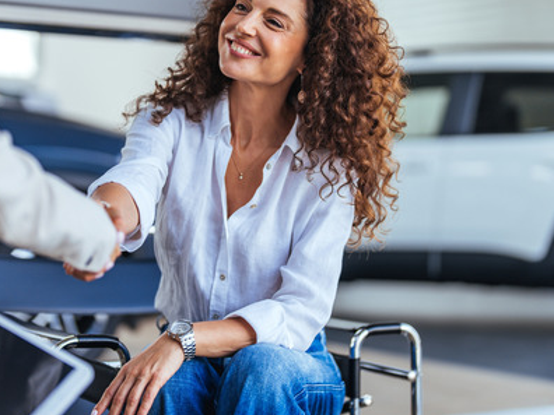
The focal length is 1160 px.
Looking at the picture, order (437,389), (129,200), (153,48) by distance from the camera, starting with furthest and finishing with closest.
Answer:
(437,389) → (153,48) → (129,200)

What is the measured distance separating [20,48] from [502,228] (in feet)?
9.35

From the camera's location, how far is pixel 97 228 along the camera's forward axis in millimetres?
1131

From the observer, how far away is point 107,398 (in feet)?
5.75

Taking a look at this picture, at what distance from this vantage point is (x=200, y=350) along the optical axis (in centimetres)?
181

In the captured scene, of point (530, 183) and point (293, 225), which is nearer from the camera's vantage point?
point (293, 225)

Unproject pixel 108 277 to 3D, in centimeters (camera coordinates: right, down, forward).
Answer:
(-38, 16, 258)

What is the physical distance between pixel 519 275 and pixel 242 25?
3873 millimetres

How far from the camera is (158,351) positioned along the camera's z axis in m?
1.78

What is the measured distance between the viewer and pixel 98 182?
1.88 meters

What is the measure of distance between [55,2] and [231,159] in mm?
1202

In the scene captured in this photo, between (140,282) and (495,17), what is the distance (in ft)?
17.3

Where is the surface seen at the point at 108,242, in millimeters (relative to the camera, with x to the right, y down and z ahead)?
(-170, 35, 1163)

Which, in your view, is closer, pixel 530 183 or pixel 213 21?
pixel 213 21

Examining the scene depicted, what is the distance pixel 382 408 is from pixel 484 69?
234 centimetres

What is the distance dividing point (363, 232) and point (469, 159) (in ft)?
11.9

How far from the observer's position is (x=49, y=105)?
4.24 metres

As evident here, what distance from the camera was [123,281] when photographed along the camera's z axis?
2.60 metres

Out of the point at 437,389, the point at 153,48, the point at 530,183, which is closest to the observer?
the point at 153,48

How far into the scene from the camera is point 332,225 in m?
1.93

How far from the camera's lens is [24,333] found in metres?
1.20

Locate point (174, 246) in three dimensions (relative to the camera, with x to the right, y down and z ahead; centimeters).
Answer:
(-18, 7, 198)

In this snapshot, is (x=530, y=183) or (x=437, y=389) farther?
(x=530, y=183)
